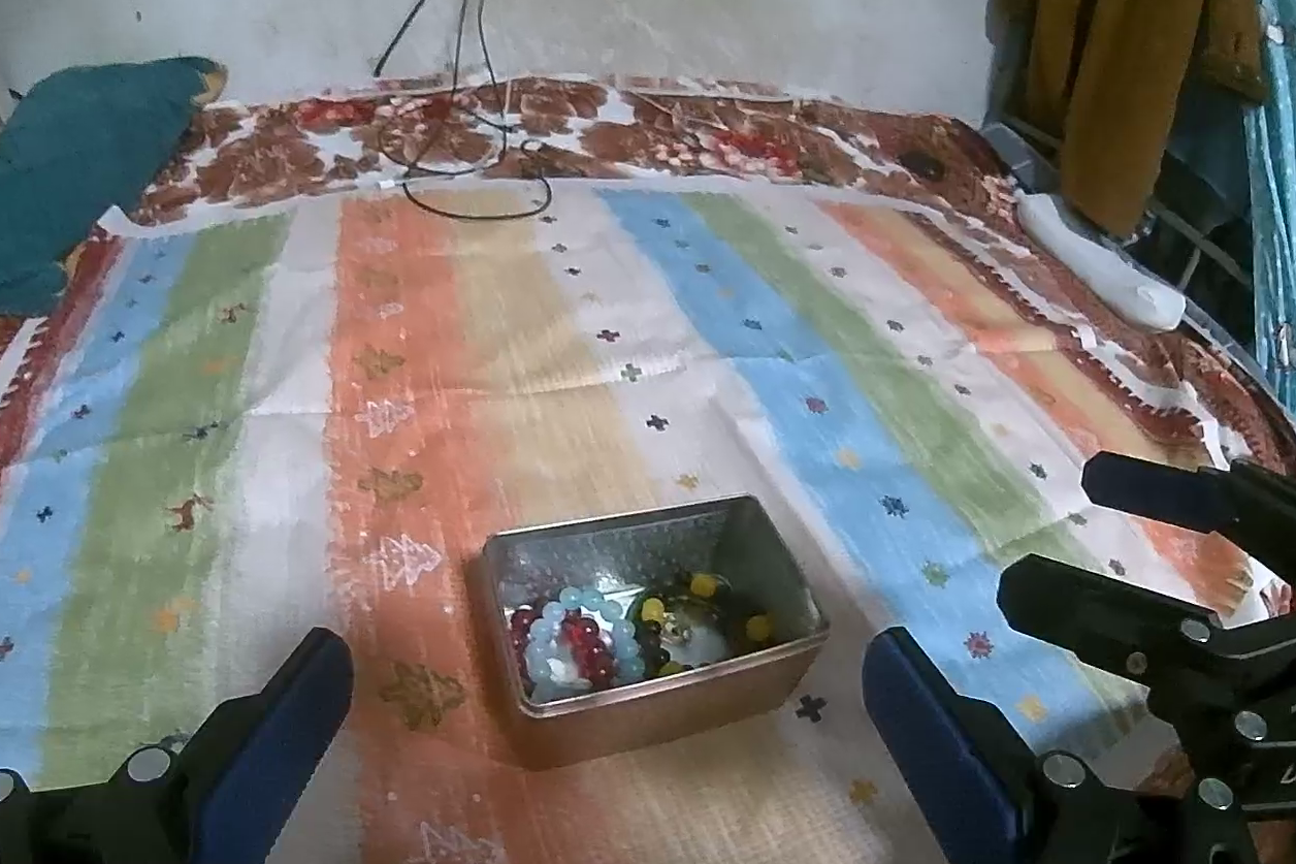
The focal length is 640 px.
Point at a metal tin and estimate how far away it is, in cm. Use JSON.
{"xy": [615, 554], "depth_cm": 31.5}
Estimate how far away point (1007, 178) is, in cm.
102.4
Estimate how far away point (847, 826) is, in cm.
24.5
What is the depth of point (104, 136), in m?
0.58
